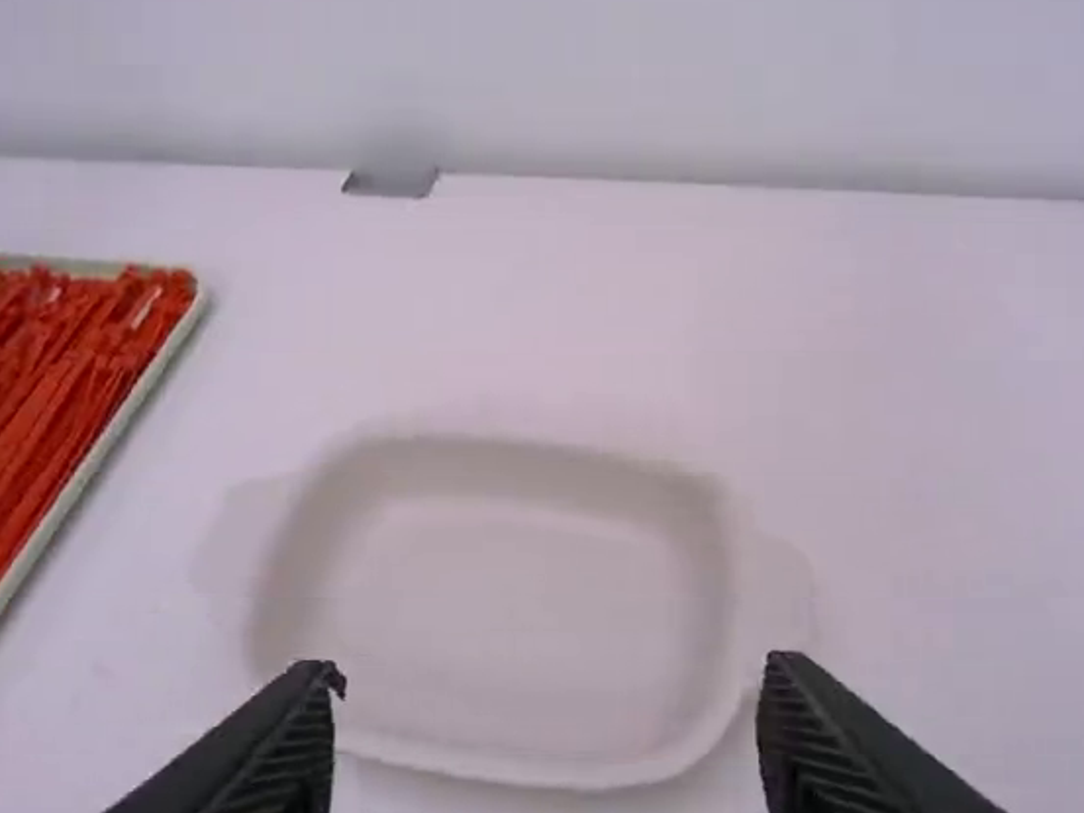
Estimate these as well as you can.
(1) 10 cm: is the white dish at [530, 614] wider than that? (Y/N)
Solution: Y
